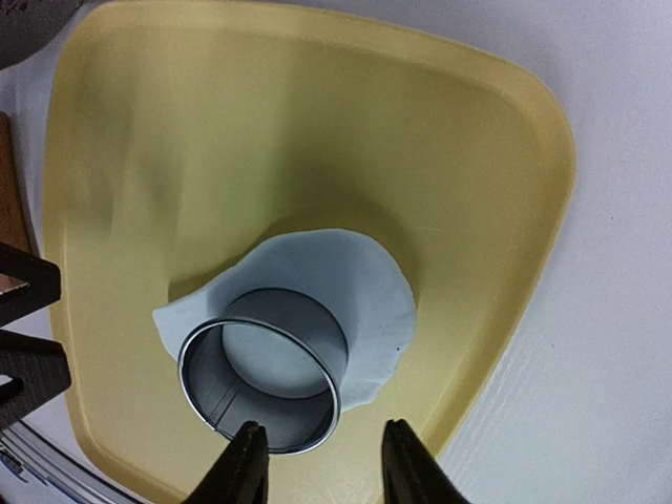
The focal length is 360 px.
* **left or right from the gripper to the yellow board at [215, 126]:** Left.
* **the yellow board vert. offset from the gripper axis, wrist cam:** Up: 0.07 m.
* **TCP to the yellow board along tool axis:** 0.08 m.
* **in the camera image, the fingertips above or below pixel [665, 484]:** Above.
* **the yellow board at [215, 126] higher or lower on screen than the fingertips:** Higher.
